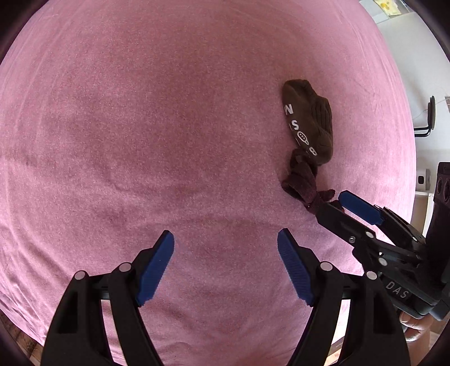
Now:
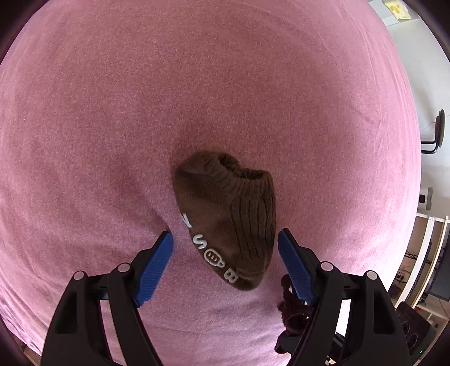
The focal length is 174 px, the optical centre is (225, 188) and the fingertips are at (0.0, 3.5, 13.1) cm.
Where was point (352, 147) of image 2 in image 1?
[358, 103]
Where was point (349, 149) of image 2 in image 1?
[356, 103]
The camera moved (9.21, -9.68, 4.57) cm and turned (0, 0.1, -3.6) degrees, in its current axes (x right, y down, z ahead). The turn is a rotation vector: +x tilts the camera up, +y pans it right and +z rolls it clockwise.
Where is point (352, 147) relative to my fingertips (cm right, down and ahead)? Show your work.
Match in image 1: (358, 103)
Lens distortion: too large to triangulate
Estimated depth ~ 18.1 cm
Right of the camera ~ 17.0 cm
Down from the camera ~ -5.4 cm
Offset = (right, down, depth) - fingertips = (17.0, -5.4, 18.1) - (0.0, 3.5, 13.1) = (17.0, -8.9, 5.0) cm
Would closing now pinch that exact spot? no
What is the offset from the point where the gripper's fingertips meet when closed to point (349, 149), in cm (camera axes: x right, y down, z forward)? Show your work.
Match in image 1: (356, 103)
Lens distortion: too large to triangulate
Estimated depth ~ 17.9 cm
Right of the camera ~ 16.1 cm
Down from the camera ~ -5.1 cm
Offset = (right, down, depth) - fingertips = (16.1, -5.1, 17.9) - (0.0, 3.5, 13.1) = (16.1, -8.6, 4.8) cm
Would closing now pinch that exact spot? no
